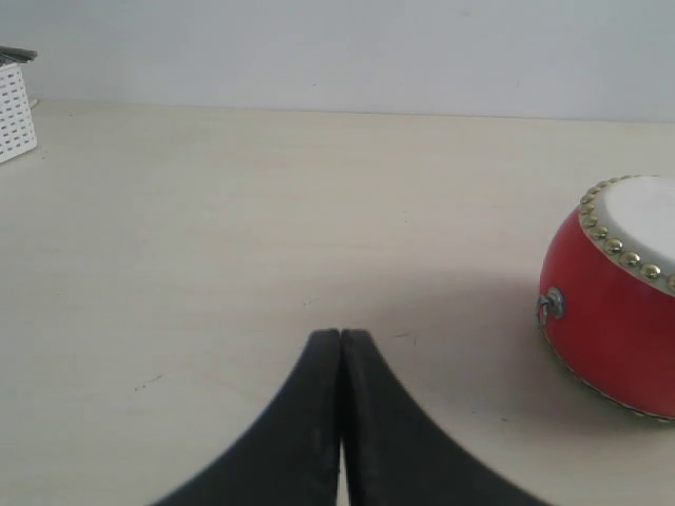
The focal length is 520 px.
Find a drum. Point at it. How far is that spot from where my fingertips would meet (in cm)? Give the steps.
Where the fingertips would meet: at (342, 367), depth: about 12.0 cm
Drum: at (617, 300), depth: about 27.6 cm
Forward = object depth - fingertip depth = 27.6 - 12.0 = 15.6 cm
Right of the fingertips: about 14.7 cm
Down from the fingertips: about 0.6 cm
Total distance = sqrt(forward^2 + right^2 + down^2) = sqrt(15.6^2 + 14.7^2 + 0.6^2) = 21.4 cm
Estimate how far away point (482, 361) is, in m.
0.342
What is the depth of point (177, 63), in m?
0.633
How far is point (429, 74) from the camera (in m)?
0.642
